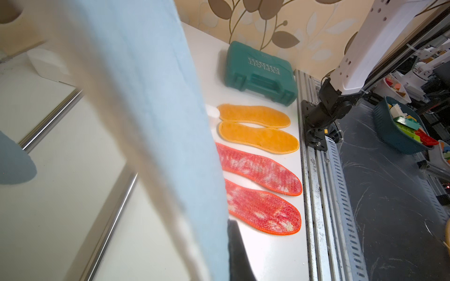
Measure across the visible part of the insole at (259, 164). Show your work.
Real size ≈ 6.2 cm
Edges: (253, 180), (263, 156)
Apparent size = √((263 − 253)² + (180 − 156)²) = 26 px
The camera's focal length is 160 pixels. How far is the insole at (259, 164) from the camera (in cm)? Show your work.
Distance = focal length × real size / apparent size = 160 × 6.2 / 26 = 38.2 cm
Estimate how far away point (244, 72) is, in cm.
46.9
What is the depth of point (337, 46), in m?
0.622
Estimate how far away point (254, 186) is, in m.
0.345
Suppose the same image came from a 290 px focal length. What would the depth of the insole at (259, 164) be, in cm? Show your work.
Distance = focal length × real size / apparent size = 290 × 6.2 / 26 = 69.2 cm
